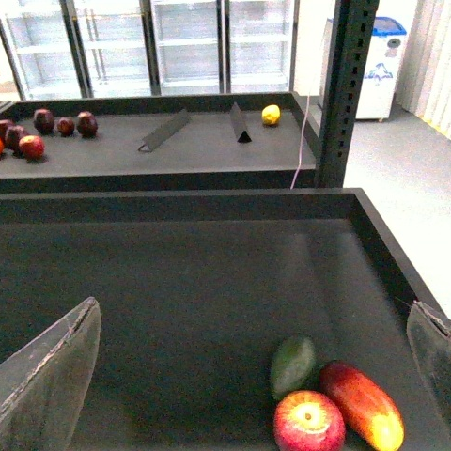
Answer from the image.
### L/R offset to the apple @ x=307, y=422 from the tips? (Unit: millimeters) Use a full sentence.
I need to move sideways to line up with the apple @ x=307, y=422, and the move is 86 millimeters to the right.

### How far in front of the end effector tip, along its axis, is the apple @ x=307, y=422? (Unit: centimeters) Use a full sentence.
Projected onto the approach axis, the distance from the fingertips to the apple @ x=307, y=422 comes to 17.5 centimeters.

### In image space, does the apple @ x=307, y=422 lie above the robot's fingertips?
No.

